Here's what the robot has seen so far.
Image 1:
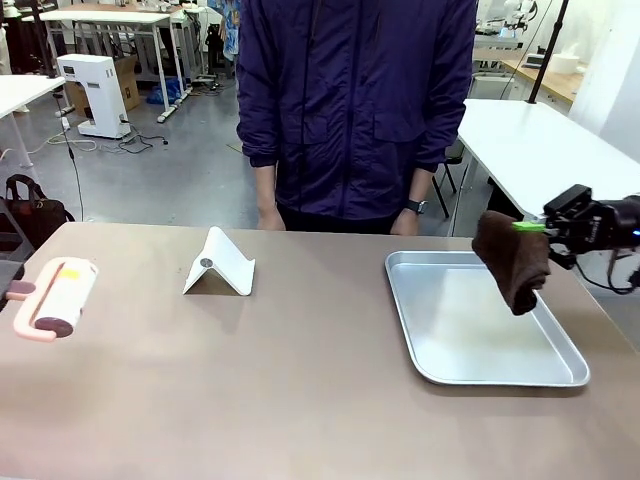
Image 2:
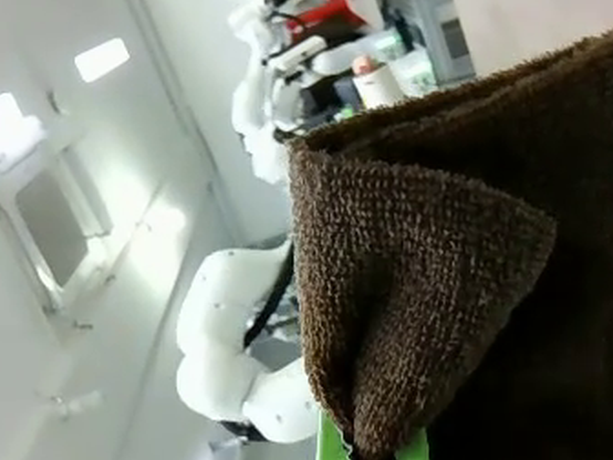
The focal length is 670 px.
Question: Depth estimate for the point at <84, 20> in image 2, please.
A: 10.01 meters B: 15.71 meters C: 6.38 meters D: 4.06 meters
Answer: D

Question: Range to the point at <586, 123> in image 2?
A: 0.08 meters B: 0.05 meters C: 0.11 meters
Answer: C

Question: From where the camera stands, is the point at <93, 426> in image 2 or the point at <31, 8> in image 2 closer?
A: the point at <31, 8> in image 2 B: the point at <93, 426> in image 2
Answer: B

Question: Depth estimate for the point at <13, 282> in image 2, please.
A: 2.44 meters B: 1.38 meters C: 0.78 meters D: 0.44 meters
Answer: A

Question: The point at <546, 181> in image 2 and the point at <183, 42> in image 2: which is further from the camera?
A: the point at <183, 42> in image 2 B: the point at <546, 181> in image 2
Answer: A

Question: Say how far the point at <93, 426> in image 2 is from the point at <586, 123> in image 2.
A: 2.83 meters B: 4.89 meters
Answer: A

